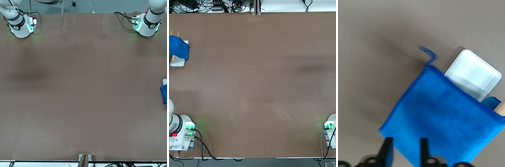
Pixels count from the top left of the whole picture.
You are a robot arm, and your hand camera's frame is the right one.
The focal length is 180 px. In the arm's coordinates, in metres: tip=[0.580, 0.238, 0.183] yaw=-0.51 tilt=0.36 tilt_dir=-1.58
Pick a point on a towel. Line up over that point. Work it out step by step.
Towel: at (447, 123)
Where the gripper would land: (393, 83)
Error right in the image ≈ 0.071 m
Error up in the image ≈ -0.028 m
Image right, in the arm's axes = (cos(yaw), sin(yaw)) = (cos(-0.51), sin(-0.51)) = (0.873, -0.488)
Image up, in the arm's axes = (-sin(yaw), cos(yaw)) = (0.488, 0.873)
Move = error right * image right + error up * image up = 0.071 * (0.873, -0.488) + (-0.028) * (0.488, 0.873) = (0.048, -0.059) m
New position = tip + move = (0.580, 0.238) + (0.048, -0.059) = (0.628, 0.179) m
Distance to move = sqrt(0.048^2 + (-0.059)^2) = 0.076 m
Lined up to begin with (within 0.02 m)? 0.076 >= 0.02, so no
